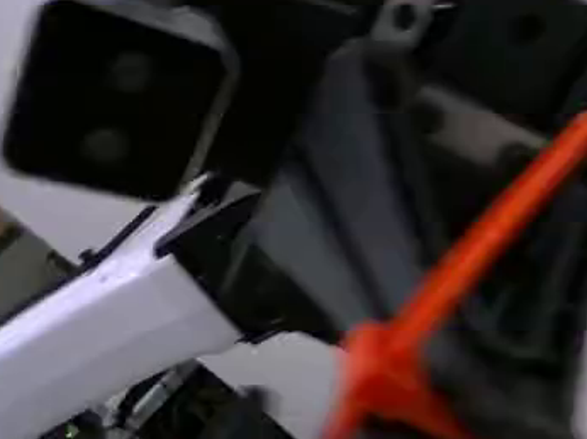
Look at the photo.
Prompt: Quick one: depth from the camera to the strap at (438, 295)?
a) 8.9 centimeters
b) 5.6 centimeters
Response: a

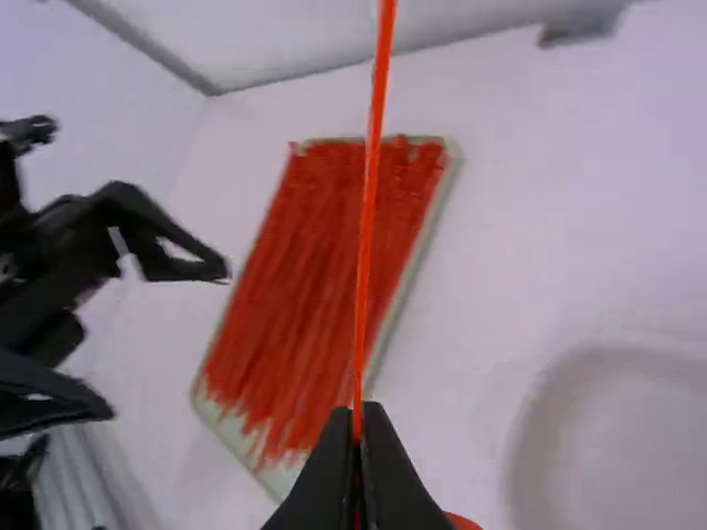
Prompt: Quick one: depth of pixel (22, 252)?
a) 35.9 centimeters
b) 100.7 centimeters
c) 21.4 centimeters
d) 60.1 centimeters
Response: c

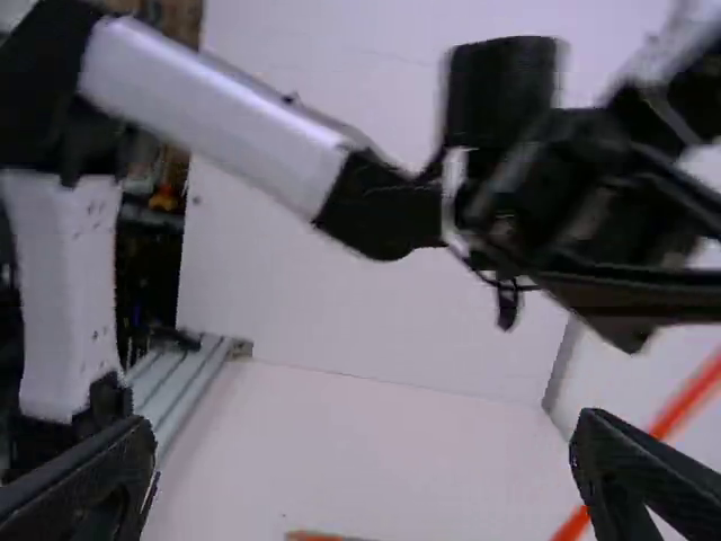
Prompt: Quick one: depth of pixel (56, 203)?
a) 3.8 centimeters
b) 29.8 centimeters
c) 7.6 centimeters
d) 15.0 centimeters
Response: b

